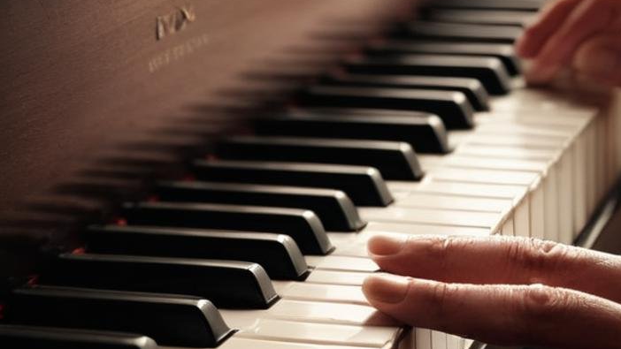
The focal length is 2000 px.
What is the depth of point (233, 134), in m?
0.896
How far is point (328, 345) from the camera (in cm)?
68.8
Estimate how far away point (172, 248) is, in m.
0.757
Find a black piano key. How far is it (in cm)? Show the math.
Location: (165, 276)
Edge pixels: (47, 268), (274, 289)
Size in pixels = sqrt((274 - 47)**2 + (289 - 268)**2) = 228 px
Physical size ~ 8.3 cm
Distance from the camera = focal length * physical size / size in pixels = 2000 * 8.3 / 228 = 72.8 cm
